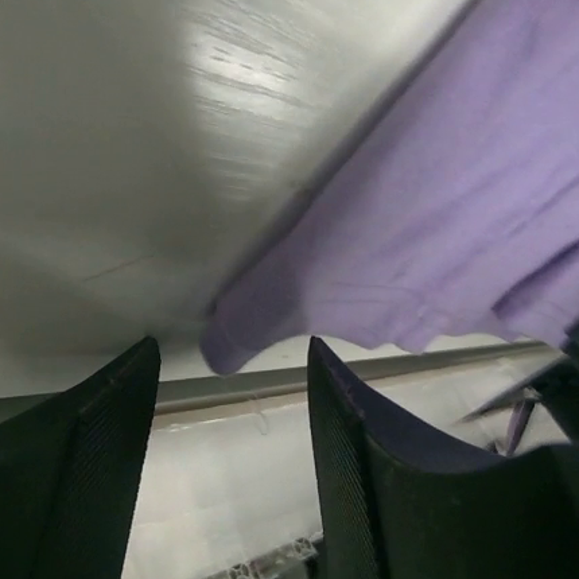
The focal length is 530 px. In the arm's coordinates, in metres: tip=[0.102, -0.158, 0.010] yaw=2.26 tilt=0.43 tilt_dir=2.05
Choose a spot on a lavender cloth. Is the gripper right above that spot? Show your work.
Lavender cloth: pixel (512, 191)
Where the gripper would land: (228, 342)
Error right in the picture ≈ 0.091 m
Error up in the picture ≈ 0.021 m
Picture right, in the arm's axes = (cos(yaw), sin(yaw)) = (cos(2.26), sin(2.26)) = (-0.636, 0.772)
Picture up, in the arm's axes = (-sin(yaw), cos(yaw)) = (-0.772, -0.636)
Move = error right × picture right + error up × picture up = 0.091 × (-0.636, 0.772) + 0.021 × (-0.772, -0.636) = (-0.074, 0.057) m
Goal = tip + move = (0.102, -0.158) + (-0.074, 0.057) = (0.028, -0.101) m
Distance to move = √((-0.074)² + 0.057²) = 0.093 m
Lined up (within 0.02 m)? 0.093 ≥ 0.02, so no
